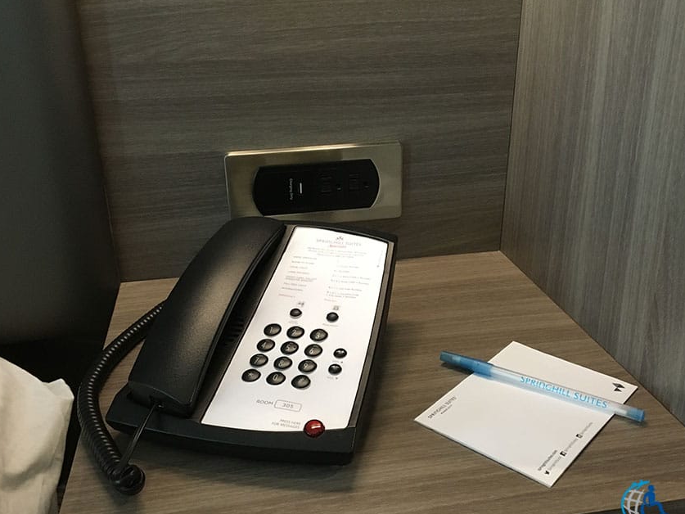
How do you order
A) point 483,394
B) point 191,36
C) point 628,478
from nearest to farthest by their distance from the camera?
point 628,478 → point 483,394 → point 191,36

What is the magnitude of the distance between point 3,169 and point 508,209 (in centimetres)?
54

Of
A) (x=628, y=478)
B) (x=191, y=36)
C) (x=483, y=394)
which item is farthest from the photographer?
(x=191, y=36)

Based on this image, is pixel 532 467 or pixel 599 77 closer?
pixel 532 467

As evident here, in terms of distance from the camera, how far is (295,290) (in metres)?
0.57

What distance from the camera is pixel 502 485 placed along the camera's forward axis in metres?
0.45

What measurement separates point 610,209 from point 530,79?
7.8 inches

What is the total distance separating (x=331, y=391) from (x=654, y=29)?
35 cm

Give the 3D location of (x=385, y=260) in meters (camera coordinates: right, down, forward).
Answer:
(0.04, 0.00, 0.60)

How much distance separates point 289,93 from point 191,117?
0.35ft

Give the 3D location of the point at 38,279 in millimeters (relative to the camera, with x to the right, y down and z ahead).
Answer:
(-298, 22, 645)

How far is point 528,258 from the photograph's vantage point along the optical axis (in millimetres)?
739

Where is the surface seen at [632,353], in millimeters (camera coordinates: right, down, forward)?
(241, 81, 555)

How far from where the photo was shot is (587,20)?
0.58 m

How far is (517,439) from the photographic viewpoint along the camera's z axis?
49cm

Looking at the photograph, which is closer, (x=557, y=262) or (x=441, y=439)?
(x=441, y=439)

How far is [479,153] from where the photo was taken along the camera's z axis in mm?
764

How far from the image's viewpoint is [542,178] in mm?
690

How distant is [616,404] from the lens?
51 centimetres

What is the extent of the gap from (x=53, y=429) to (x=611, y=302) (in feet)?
1.65

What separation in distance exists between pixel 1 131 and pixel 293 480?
1.32 feet

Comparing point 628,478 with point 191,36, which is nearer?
point 628,478

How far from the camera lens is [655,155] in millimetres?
499
